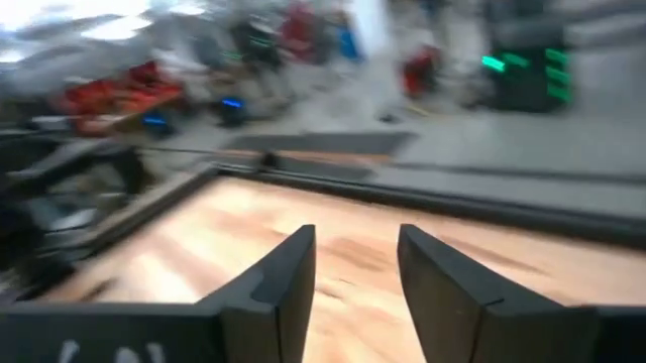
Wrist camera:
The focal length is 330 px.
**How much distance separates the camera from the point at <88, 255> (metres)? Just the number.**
0.593

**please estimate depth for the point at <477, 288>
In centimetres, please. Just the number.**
6.3

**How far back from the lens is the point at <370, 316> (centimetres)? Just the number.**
29.1

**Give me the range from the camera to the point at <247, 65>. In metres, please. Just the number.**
4.666

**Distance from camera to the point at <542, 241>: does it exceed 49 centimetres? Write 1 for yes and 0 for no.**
0

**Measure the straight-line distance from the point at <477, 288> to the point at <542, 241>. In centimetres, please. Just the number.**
28.9

